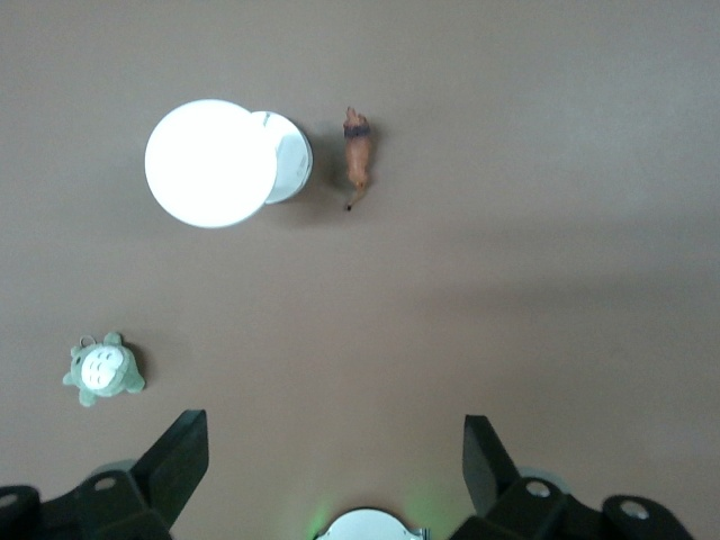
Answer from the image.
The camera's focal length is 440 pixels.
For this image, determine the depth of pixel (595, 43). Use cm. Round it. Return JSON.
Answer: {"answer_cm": 56}
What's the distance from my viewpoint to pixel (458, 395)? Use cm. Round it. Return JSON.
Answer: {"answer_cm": 67}
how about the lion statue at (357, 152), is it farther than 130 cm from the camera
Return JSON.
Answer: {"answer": false}
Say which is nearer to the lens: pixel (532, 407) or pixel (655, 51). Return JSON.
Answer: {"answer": "pixel (655, 51)"}
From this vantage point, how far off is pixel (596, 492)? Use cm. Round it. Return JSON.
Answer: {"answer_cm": 70}
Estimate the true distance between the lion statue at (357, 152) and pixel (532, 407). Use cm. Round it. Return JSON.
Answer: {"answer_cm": 47}
